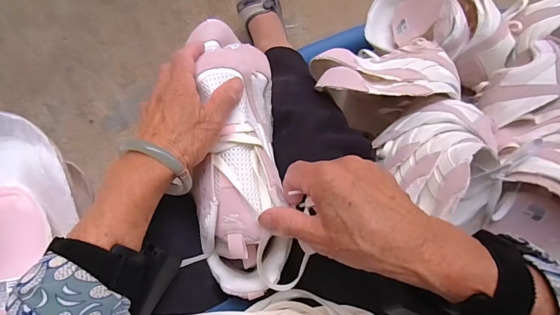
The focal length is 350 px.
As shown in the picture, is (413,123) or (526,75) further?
(526,75)

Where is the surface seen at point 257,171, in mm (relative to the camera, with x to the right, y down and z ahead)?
(-22, 12, 321)

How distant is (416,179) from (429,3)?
0.317m

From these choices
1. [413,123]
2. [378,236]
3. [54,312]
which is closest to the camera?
[54,312]

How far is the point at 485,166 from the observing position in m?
0.480

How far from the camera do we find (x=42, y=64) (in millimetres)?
705

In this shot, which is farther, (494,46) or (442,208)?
(494,46)

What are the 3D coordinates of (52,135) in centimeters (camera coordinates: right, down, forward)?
(-46.6, -4.5, 66.2)

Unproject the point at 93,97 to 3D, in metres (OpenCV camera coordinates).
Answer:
(-0.408, -0.130, 0.714)

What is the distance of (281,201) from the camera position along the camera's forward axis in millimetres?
317

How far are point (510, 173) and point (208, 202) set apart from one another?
394mm

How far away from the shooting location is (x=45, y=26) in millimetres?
724

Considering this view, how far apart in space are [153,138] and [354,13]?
70.7 cm

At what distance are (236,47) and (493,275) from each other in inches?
11.55

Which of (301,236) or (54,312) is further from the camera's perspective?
(301,236)

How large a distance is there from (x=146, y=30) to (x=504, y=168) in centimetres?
70.7

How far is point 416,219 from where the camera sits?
0.809 ft

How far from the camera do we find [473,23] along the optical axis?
0.591 m

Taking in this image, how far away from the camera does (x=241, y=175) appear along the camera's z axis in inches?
12.47

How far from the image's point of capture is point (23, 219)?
313mm

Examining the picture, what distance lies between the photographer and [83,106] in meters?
0.705

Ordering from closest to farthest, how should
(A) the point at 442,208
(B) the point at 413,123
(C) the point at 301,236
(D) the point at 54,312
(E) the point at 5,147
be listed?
(D) the point at 54,312, (C) the point at 301,236, (E) the point at 5,147, (A) the point at 442,208, (B) the point at 413,123

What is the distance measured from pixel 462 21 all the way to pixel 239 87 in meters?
0.418
